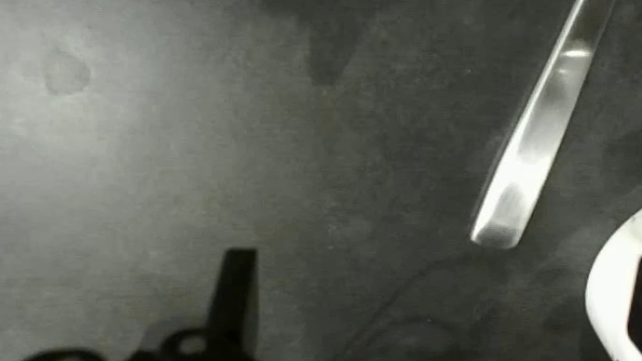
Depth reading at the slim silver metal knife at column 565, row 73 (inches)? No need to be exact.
9 inches
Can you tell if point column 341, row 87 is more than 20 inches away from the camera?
no
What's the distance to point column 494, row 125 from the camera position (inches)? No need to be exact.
9 inches
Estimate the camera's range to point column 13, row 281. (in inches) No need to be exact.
10 inches
